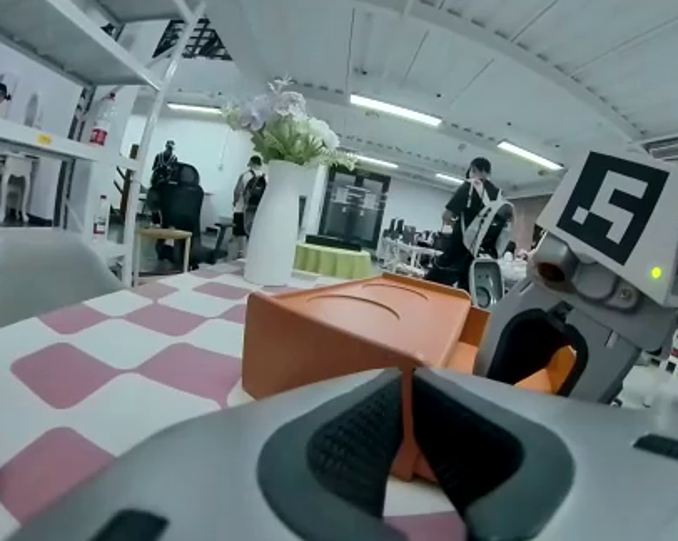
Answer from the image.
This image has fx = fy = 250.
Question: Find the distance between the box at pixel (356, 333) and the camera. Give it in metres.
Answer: The camera is 0.140 metres from the box at pixel (356, 333).

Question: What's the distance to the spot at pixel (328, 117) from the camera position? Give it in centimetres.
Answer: Close to 399.5 centimetres.

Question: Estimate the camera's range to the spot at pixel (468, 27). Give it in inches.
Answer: I'd estimate 54.8 inches.

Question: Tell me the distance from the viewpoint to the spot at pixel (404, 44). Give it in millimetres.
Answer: Looks like 1982 millimetres.

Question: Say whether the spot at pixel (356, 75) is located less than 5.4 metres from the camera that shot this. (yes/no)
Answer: Yes

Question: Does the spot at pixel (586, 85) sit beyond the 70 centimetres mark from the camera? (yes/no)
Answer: Yes

